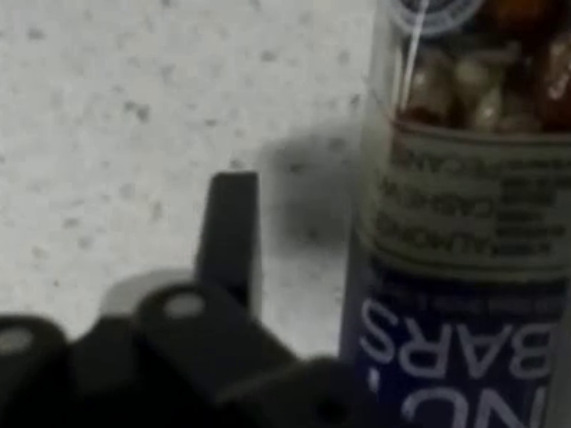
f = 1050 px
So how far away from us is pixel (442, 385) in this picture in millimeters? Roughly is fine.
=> 163 mm
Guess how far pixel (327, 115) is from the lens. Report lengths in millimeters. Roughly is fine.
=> 164 mm
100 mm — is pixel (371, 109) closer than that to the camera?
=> no
